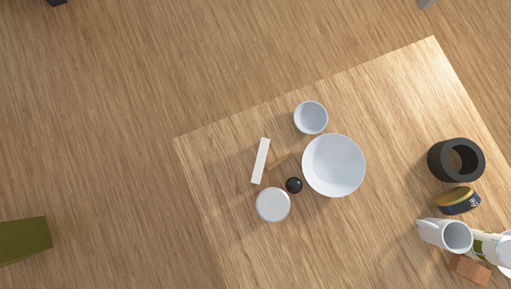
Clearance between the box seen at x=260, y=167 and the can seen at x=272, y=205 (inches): 0.5
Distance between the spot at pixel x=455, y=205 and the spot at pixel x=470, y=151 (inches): 6.2
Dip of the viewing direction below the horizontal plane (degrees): 80
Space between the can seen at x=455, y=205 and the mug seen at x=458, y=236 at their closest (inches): 0.4
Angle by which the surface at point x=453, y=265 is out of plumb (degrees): 0
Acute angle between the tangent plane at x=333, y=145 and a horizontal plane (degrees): 43
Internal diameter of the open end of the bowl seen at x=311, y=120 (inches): 3.3
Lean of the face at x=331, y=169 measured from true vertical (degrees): 90
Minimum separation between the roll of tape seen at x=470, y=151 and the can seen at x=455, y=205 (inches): 0.3
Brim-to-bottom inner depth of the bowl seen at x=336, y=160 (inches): 1.5
